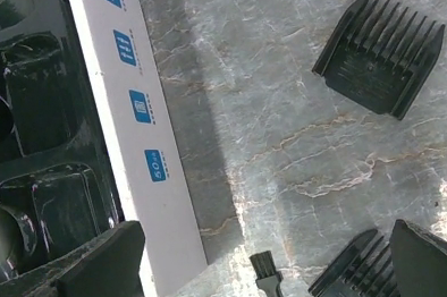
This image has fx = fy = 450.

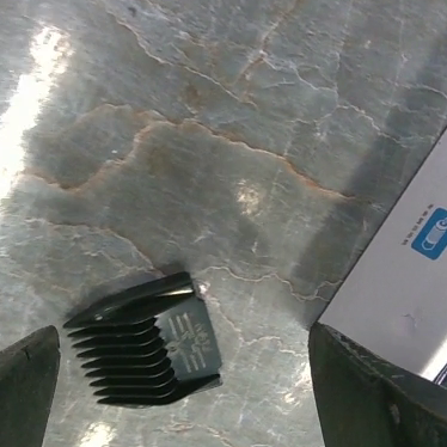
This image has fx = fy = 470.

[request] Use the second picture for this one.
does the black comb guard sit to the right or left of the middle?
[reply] left
